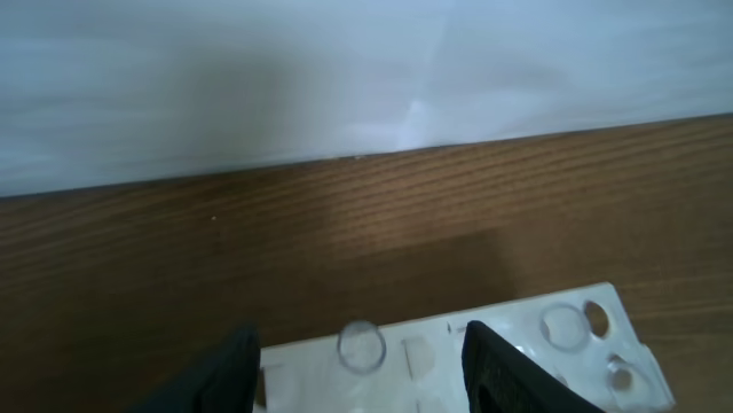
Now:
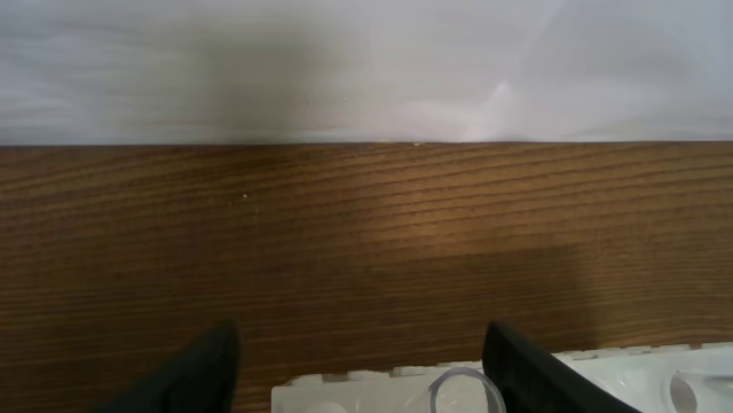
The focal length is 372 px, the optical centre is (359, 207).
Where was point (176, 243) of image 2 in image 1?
[159, 264]
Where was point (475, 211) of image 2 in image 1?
[411, 209]
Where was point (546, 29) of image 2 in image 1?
[437, 60]
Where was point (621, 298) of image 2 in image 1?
[538, 269]
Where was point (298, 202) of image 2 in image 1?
[259, 218]
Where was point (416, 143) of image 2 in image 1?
[357, 157]
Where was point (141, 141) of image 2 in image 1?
[119, 181]
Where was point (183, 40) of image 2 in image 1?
[146, 100]
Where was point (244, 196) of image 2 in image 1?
[213, 218]
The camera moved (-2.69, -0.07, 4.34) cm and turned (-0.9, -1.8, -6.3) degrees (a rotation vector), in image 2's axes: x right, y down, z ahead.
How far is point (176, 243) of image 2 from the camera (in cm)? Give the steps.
In image 1: (159, 264)
Lens distortion: small
With the camera's turn undone = (159, 264) rotated by (0.9, 1.8, 6.3) degrees = (170, 236)
Shift in y = 236 − 243 = -7 px, too small to triangulate
Estimated depth ≈ 21.4 cm
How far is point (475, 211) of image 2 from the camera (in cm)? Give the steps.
In image 1: (411, 209)
Lens distortion: small
With the camera's turn undone = (411, 209) rotated by (0.9, 1.8, 6.3) degrees = (423, 210)
Shift in x = 423 − 475 = -52 px
Pixels from centre = 423 − 359 = 64 px
Depth = (focal length × move right − pixels from centre × move ahead) / shift = (372 × (-2.69) − 64 × 4.34) / (-52) = (-1000.68 − 277.76) / (-52) = -1278.44 / (-52) = 24.6 cm
